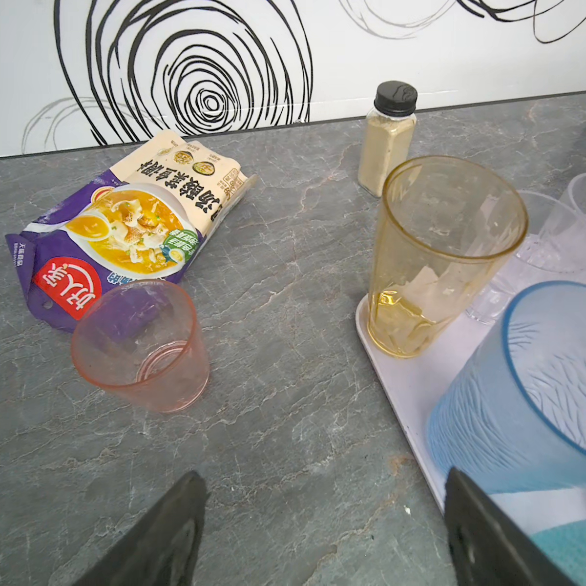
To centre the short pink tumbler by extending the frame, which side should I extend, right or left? left
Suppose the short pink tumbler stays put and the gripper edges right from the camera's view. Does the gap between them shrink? no
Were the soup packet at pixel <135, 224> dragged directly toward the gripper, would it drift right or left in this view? right
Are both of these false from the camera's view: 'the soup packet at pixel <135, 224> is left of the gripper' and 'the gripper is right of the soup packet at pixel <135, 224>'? no
